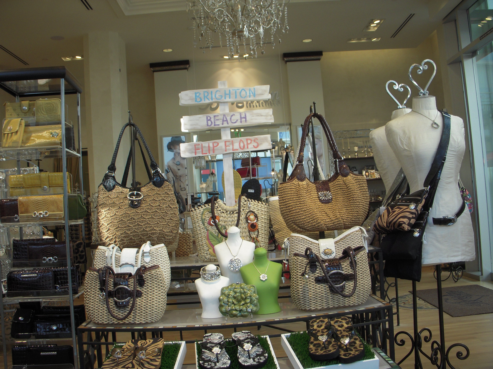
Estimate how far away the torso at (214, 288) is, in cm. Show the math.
Endpoints: (212, 264), (212, 318)
Physical size ≈ 21.5 cm
Size in pixels = 318 - 264 = 54 px
Focal length ≈ 540 px
Distance = focal length * physical size / size in pixels = 540 * 21.5 / 54 = 215.0 cm
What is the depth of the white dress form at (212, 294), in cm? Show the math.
Endpoints: (211, 264), (211, 318)
Physical size ≈ 21.4 cm
Size in pixels = 318 - 264 = 54 px
Distance = focal length * physical size / size in pixels = 540 * 21.4 / 54 = 214.0 cm
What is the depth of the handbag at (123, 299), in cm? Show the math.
Endpoints: (84, 294), (166, 294)
Physical size ≈ 32.7 cm
Size in pixels = 166 - 84 = 82 px
Distance = focal length * physical size / size in pixels = 540 * 32.7 / 82 = 215.3 cm
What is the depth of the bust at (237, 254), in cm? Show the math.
Endpoints: (234, 226), (234, 283)
Physical size ≈ 24.1 cm
Size in pixels = 283 - 226 = 57 px
Distance = focal length * physical size / size in pixels = 540 * 24.1 / 57 = 228.3 cm
